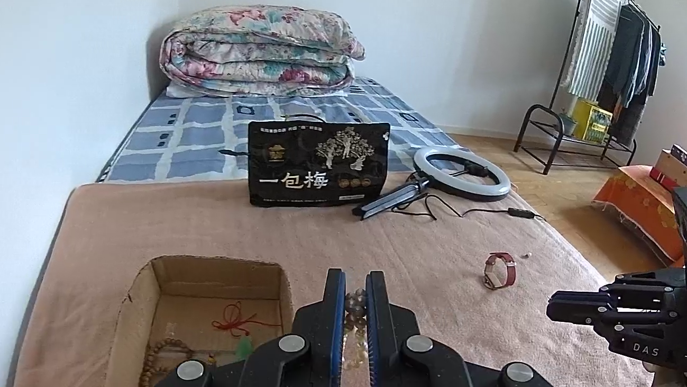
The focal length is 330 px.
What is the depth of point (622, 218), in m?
1.37
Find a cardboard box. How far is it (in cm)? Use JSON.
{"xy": [176, 296], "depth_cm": 34.2}
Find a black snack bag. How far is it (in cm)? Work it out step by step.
Position in the image: (300, 162)
Endpoints: (248, 163), (387, 163)
Size in the image = 387 - 248 = 139 px
True size ≈ 23.3 cm
Distance = focal length · true size / size in the image = 330 · 23.3 / 139 = 55.3 cm
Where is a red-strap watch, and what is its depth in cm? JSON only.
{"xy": [491, 279], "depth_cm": 46.3}
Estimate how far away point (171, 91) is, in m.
0.96
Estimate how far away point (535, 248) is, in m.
0.56
